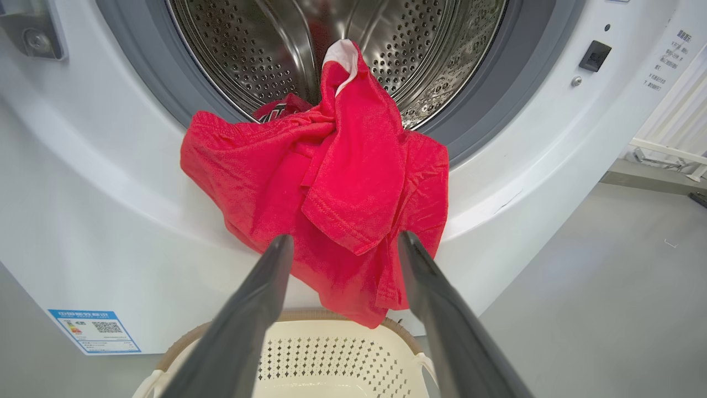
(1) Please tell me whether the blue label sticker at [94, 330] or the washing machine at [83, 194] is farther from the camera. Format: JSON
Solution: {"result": "blue label sticker"}
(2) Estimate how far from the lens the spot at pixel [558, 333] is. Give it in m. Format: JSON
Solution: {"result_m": 0.520}
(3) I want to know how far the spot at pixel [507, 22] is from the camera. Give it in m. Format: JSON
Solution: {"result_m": 0.249}
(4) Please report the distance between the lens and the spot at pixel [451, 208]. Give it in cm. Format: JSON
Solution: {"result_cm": 29.5}
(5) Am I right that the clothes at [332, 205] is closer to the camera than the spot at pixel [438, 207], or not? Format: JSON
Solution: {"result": true}
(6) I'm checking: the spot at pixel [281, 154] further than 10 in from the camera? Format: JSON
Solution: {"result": false}
